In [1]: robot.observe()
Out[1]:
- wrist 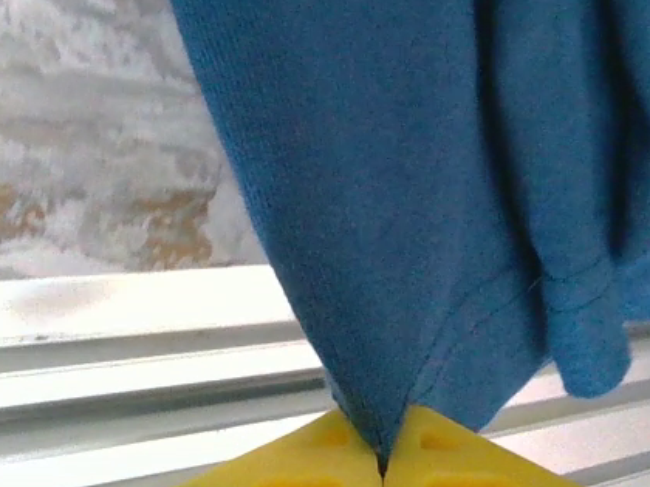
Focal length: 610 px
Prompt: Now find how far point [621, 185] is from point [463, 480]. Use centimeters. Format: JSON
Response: {"result_cm": 11.4}

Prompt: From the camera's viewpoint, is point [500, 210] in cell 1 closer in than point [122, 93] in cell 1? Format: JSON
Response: {"result": false}

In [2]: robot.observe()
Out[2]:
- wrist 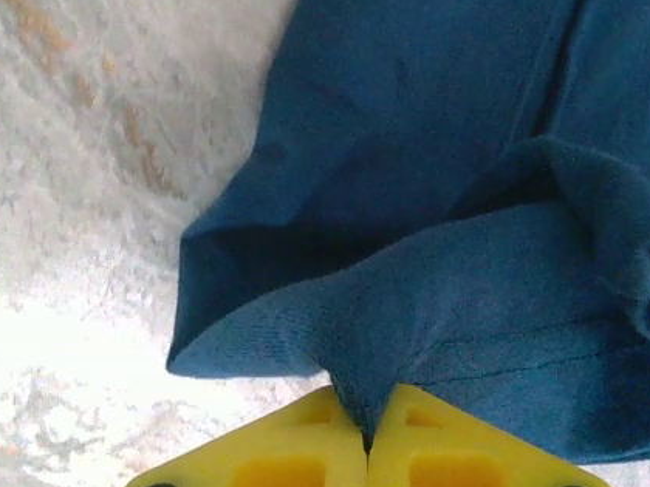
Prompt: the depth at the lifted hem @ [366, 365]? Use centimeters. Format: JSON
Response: {"result_cm": 8.6}

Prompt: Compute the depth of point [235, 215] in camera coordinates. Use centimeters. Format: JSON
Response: {"result_cm": 19.7}

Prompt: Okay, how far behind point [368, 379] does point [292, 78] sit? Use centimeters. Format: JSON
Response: {"result_cm": 10.5}

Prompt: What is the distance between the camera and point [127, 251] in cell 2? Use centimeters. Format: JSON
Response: {"result_cm": 18.9}

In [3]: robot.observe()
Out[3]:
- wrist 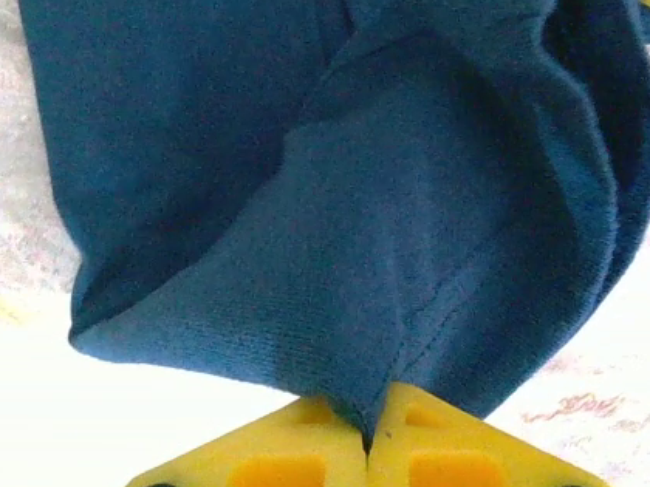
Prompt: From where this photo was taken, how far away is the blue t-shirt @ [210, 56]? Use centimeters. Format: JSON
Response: {"result_cm": 21.4}

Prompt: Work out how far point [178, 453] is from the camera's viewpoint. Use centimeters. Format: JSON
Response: {"result_cm": 26.7}

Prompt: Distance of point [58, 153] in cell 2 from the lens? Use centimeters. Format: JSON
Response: {"result_cm": 17.0}

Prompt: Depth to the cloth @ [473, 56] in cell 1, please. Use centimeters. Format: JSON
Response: {"result_cm": 13.6}

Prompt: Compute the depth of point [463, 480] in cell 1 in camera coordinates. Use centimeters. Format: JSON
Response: {"result_cm": 7.2}

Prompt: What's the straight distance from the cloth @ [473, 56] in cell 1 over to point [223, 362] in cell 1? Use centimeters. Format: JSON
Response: {"result_cm": 9.3}

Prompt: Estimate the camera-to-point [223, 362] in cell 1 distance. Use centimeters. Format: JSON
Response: {"result_cm": 14.7}

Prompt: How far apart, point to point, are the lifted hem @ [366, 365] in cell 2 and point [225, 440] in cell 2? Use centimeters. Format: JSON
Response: {"result_cm": 2.1}

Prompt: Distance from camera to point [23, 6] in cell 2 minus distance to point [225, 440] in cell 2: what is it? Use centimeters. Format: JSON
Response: {"result_cm": 7.8}

